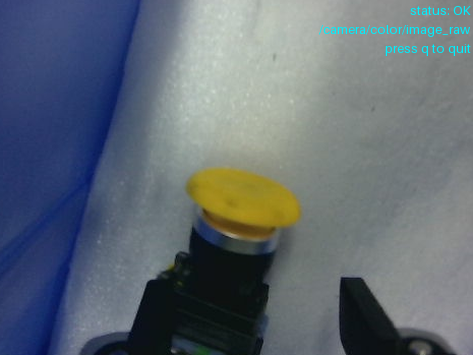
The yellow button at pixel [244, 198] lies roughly 3.7 centimeters from the fingertips.
